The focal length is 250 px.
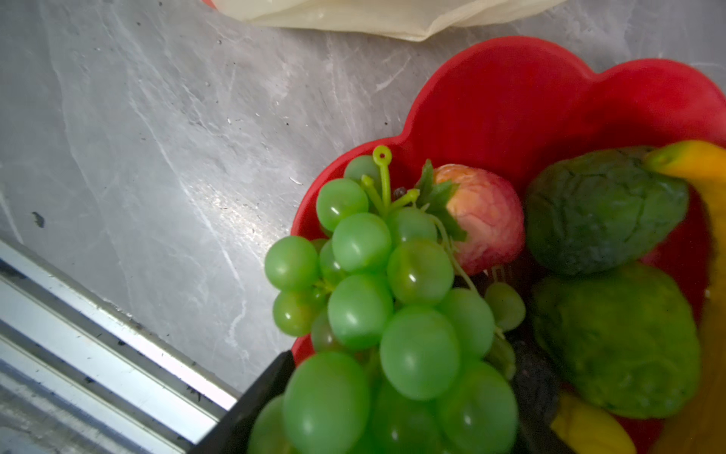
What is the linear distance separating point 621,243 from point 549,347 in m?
0.061

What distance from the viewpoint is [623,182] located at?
109 mm

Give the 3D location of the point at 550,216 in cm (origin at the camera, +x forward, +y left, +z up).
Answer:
(11.6, -7.9, 0.1)

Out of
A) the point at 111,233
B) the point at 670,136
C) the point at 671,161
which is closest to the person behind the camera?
the point at 671,161

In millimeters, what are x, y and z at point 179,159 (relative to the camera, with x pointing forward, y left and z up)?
(149, 116, 33)

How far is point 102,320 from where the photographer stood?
0.511 feet

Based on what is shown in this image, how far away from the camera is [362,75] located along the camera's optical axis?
14.9 cm

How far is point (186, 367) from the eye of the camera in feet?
0.533

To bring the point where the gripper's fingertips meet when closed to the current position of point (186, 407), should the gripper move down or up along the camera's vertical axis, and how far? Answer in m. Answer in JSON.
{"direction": "down", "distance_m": 0.063}

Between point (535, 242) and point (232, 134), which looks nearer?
point (535, 242)

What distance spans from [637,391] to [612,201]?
0.257ft

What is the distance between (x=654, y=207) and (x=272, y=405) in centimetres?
15.5

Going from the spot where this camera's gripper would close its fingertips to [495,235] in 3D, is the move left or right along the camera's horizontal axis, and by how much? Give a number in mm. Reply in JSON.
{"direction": "right", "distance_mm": 47}

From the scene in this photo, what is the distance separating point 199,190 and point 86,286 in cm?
8.8

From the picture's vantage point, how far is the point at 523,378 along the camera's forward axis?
121 millimetres

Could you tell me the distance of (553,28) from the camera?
6.00 inches

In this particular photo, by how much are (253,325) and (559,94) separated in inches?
8.11

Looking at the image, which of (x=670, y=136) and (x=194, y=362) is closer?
(x=670, y=136)

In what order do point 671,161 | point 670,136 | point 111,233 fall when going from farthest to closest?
point 111,233, point 670,136, point 671,161

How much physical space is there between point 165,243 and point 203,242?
23 mm

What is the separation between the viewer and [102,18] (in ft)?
0.454

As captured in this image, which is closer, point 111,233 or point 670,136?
point 670,136

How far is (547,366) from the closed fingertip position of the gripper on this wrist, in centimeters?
9.2

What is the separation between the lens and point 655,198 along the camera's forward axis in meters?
0.105

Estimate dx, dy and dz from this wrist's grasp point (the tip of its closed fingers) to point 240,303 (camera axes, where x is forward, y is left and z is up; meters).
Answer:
(0.066, 0.085, 0.001)

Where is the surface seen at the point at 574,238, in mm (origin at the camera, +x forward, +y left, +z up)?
(113, -88, -8)

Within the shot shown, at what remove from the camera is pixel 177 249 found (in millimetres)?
154
